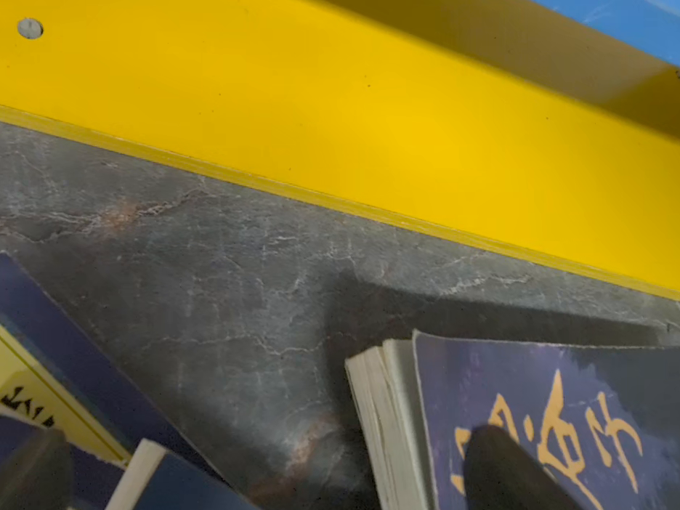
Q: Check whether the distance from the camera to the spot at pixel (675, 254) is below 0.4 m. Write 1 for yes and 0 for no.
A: 1
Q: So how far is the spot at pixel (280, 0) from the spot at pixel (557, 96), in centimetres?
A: Around 18.8 cm
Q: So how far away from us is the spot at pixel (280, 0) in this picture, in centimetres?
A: Around 24.0 cm
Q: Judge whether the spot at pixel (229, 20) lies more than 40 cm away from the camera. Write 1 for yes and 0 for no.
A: 0
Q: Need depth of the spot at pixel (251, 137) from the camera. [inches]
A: Around 8.4 in
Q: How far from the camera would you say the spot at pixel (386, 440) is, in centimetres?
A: Around 18.1 cm
